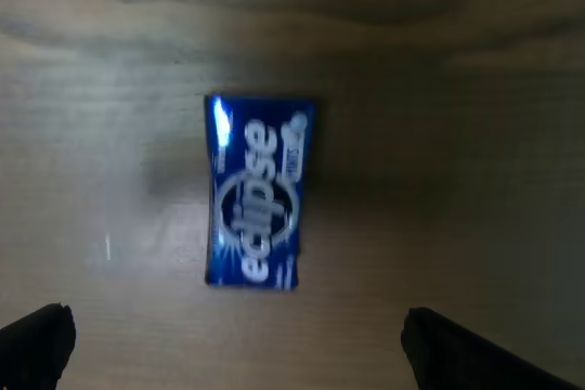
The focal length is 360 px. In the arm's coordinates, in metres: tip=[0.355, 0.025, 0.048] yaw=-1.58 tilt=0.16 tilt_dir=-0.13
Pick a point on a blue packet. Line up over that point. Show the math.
Blue packet: at (257, 194)
Where the gripper would land: (242, 245)
Error right in the picture ≈ 0.005 m
Error up in the picture ≈ 0.021 m
Picture right, in the arm's axes = (cos(yaw), sin(yaw)) = (cos(-1.58), sin(-1.58)) = (-0.009, -1.000)
Picture up, in the arm's axes = (-sin(yaw), cos(yaw)) = (1.000, -0.009)
Move = error right × picture right + error up × picture up = 0.005 × (-0.009, -1.000) + 0.021 × (1.000, -0.009) = (0.021, -0.005) m
New position = tip + move = (0.355, 0.025) + (0.021, -0.005) = (0.376, 0.020) m
Distance to move = √(0.021² + (-0.005)²) = 0.022 m
Already lined up (within 0.02 m)? 0.022 ≥ 0.02, so no
